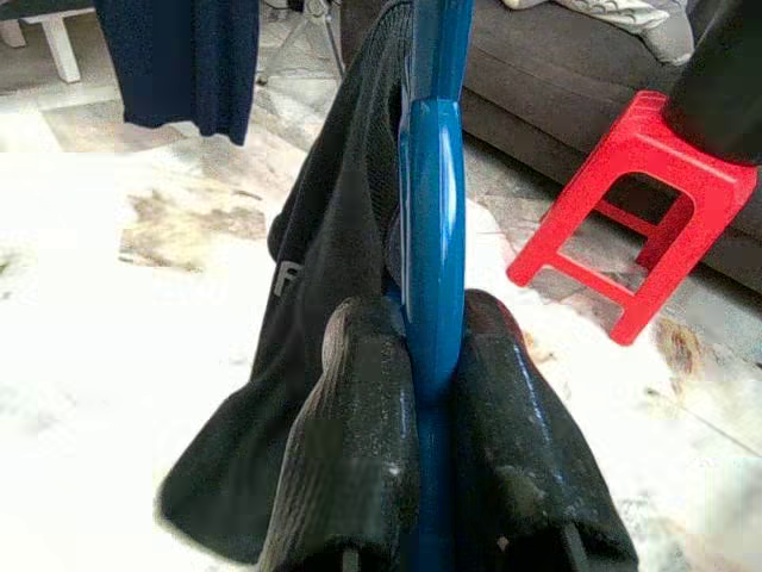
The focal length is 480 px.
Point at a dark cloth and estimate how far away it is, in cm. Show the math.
Pixel: (183, 54)
Edges: (117, 72), (254, 72)
Span in the image = 254 - 117 = 137 px
Actual span ≈ 29.7 cm
Depth = focal length × actual span / span in the image = 480 × 29.7 / 137 = 104.1 cm
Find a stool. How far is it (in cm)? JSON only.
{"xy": [716, 187], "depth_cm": 86.9}
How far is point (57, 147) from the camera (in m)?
1.120
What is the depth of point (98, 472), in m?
0.715
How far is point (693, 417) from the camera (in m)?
1.032
